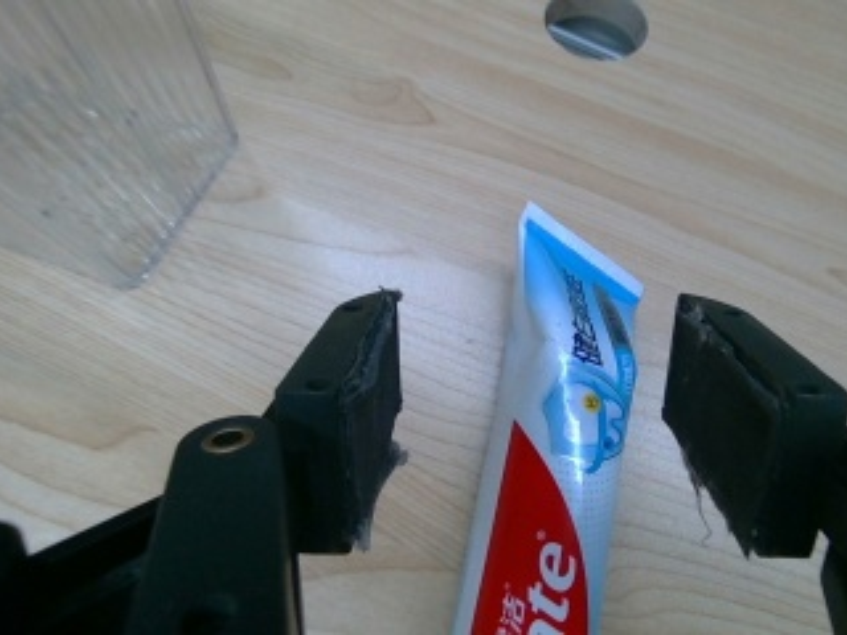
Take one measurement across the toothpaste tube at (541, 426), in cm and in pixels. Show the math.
Physical size ≈ 3.8 cm
Edge pixels: (495, 419), (623, 440)
Size in pixels = √((623 − 495)² + (440 − 419)²) = 130 px
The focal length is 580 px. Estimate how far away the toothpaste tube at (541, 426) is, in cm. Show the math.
Distance = focal length × physical size ÷ size in pixels = 580 × 3.8 ÷ 130 = 17.0 cm
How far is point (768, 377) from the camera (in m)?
0.08
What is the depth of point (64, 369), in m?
0.20
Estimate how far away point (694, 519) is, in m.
0.19
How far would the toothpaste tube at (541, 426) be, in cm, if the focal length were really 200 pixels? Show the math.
Distance = focal length × physical size ÷ size in pixels = 200 × 3.8 ÷ 130 = 5.8 cm
